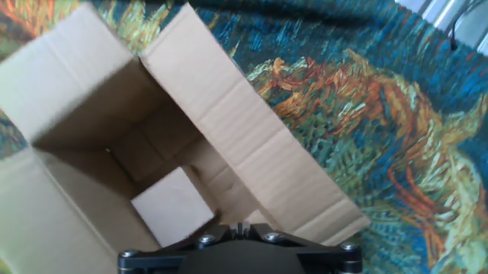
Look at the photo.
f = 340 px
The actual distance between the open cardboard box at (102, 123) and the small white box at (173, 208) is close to 10.5 cm.
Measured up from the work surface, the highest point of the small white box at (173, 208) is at 6.3 cm.
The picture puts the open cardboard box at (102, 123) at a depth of 32.6 cm.
